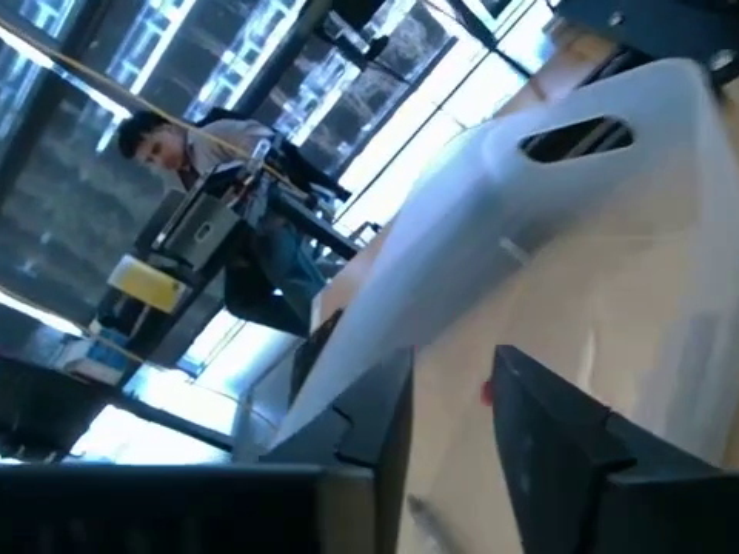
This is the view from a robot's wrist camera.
Operator: how far is the point at column 421, row 243 from the point at column 678, row 100 in real life
Measure in cm. A rough figure will do.
Robot: That's roughly 13 cm.
Operator: how far is the point at column 599, row 211 from the point at column 30, row 302 in real life
Measure in cm. A rough figure will do.
Robot: That's roughly 382 cm.
Operator: how far is the point at column 467, row 71 from the point at column 441, row 56 in real life
Measure in cm. A rough figure will do.
Robot: That's roughly 17 cm.
Operator: What is the depth value of the point at column 599, row 211 (cm)? A rough figure will do.
Robot: Depth: 23 cm.
Operator: Please tell me the depth of the point at column 728, row 274 as seen from the camera. Measure in cm. A rough figure will do.
Robot: 15 cm from the camera.
Operator: What's the range from the camera to the point at column 30, row 302 (cm)? A rough figure will do.
Robot: About 331 cm from the camera.
Operator: Which sits in front relative to the camera, the point at column 467, row 71 or the point at column 678, row 100?
Robot: The point at column 678, row 100 is closest.
